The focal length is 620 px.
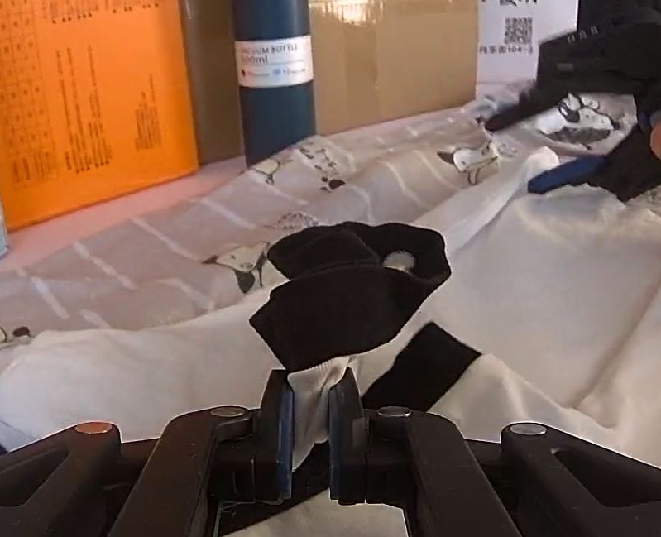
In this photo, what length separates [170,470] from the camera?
0.082 m

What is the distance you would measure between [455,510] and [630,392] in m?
0.169

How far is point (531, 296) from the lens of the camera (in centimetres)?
28.3

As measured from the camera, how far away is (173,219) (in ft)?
1.356

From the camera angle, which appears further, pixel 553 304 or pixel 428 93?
pixel 428 93

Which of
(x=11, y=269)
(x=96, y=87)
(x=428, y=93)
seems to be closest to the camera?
(x=11, y=269)

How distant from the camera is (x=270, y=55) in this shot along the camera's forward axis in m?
0.481

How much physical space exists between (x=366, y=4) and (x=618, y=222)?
386 millimetres

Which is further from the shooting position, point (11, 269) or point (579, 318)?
point (11, 269)

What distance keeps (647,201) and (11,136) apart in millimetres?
469

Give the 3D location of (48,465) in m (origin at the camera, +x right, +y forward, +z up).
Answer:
(-0.042, 0.082, -0.030)

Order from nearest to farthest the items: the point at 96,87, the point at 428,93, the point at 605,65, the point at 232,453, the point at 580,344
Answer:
the point at 232,453, the point at 580,344, the point at 605,65, the point at 96,87, the point at 428,93

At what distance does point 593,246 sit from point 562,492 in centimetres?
28.7

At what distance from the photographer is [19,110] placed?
0.416 meters

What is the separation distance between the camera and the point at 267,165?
462mm

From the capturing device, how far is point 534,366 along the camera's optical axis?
23.1 centimetres

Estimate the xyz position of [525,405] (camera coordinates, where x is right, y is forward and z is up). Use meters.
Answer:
(0.060, 0.180, -0.042)

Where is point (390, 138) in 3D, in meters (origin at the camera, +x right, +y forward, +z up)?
(0.059, 0.597, 0.127)

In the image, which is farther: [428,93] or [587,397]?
[428,93]

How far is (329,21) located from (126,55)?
22.6cm

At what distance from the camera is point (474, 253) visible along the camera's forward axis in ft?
1.062

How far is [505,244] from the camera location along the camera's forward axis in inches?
13.08

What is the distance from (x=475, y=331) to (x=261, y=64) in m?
0.320
